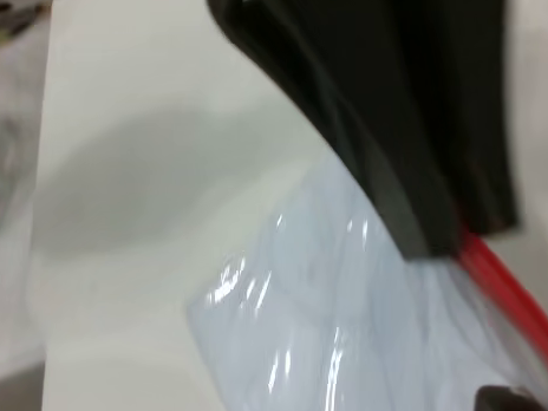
1. Could you estimate how much farther the surface at 70,182 is from the camera than the surface at 276,134? Tell me briefly.
Close to 8.6 centimetres.
2. Estimate the camera's range to the surface at 226,92. Tell me briefly.
51.0 centimetres from the camera.
3. If I'm looking through this camera, how far away is the surface at 36,271? Answer in a sentence.
It's roughly 51.9 centimetres from the lens.
4. Please tell me the depth of the surface at 260,90 as seen from the camera. Tell me briefly.
Roughly 49.3 centimetres from the viewpoint.
5. Find the depth of the surface at 169,206. Tell me briefly.
48.2 centimetres from the camera.
6. Is the separation between the surface at 122,136 and the camera under 100 centimetres? (Y/N)
Y
